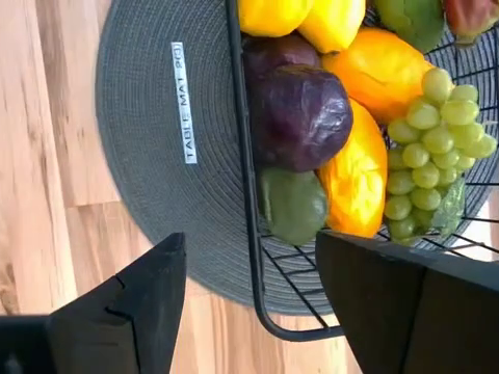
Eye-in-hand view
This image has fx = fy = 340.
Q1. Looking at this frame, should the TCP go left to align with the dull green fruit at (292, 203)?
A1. No

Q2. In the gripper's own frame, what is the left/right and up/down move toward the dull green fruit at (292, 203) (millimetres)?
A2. 40 mm right; 40 mm down

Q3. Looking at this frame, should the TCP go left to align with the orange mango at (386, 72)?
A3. No

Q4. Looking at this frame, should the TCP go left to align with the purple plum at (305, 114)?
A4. No

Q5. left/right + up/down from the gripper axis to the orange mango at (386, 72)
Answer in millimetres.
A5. 108 mm right; 49 mm up

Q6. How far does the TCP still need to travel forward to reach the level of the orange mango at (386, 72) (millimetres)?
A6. 162 mm

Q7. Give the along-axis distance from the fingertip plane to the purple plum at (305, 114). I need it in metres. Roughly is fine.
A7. 0.10 m

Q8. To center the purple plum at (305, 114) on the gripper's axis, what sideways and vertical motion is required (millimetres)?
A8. 36 mm right; 27 mm up

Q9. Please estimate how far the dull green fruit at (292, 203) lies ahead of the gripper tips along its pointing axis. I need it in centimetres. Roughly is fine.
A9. 13 cm

